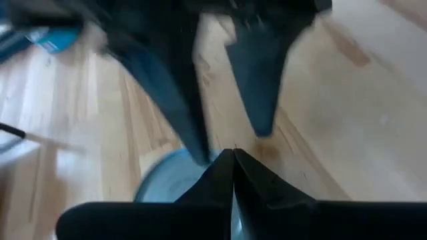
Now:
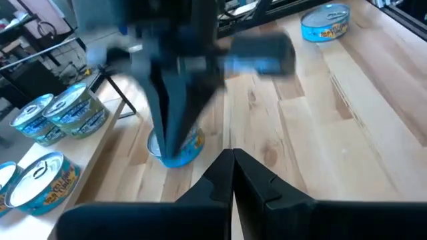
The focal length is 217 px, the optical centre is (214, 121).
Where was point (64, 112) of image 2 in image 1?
out of view
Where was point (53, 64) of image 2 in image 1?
out of view
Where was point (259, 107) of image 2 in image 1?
[220, 79]
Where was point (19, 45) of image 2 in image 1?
out of view
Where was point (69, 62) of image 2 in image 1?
out of view
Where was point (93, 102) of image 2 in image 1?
out of view
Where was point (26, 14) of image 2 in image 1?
out of view
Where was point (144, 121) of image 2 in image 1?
[43, 148]
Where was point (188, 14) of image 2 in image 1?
moved
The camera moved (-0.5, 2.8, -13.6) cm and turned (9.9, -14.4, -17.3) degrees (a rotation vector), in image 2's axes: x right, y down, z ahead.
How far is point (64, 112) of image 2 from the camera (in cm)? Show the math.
Same point in image 1: out of view, so can't triangulate
Depth ≈ 35.3 cm
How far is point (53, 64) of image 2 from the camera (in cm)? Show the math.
Same point in image 1: out of view, so can't triangulate
Depth ≈ 379.1 cm
